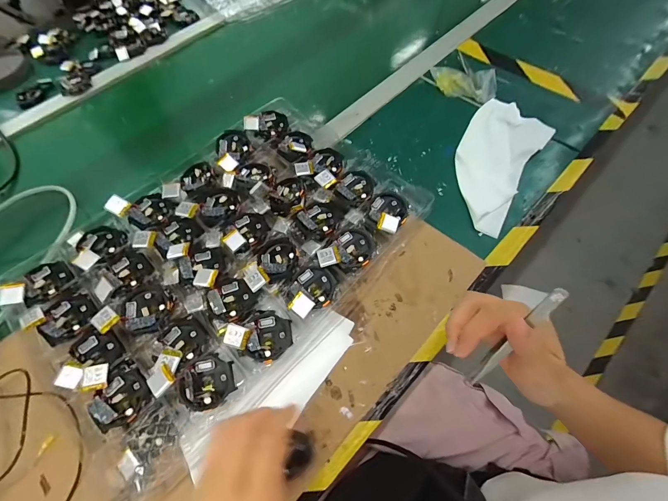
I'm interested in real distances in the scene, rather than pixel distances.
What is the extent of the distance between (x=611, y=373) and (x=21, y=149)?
5.468ft

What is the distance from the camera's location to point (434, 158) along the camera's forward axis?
1.531ft

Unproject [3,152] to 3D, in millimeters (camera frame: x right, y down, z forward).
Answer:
(-560, -166, 536)

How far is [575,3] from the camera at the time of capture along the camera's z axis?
2.214 feet

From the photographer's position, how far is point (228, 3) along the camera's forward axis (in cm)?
72.2

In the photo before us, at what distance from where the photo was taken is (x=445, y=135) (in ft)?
1.582

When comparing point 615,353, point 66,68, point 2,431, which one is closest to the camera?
point 2,431

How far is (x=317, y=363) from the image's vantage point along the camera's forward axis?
0.380 metres

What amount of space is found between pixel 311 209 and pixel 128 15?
0.732 meters

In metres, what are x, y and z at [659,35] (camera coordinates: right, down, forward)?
(0.588, -0.388, 0.571)

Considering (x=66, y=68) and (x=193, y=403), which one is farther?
(x=66, y=68)

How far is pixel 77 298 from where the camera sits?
36.0cm

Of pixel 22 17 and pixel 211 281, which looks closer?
pixel 211 281

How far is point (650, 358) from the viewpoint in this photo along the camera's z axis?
0.957m

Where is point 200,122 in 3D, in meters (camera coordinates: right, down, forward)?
(-0.243, -0.233, 0.575)

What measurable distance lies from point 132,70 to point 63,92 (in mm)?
130

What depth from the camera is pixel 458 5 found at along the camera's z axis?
45.40 inches

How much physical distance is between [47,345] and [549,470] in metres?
0.597

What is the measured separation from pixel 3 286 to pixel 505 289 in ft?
4.217

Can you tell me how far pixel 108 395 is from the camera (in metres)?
0.309

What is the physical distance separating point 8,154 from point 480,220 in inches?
29.99

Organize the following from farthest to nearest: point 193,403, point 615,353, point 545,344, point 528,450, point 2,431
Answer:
point 615,353 → point 528,450 → point 2,431 → point 193,403 → point 545,344

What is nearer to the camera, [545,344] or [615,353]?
[545,344]
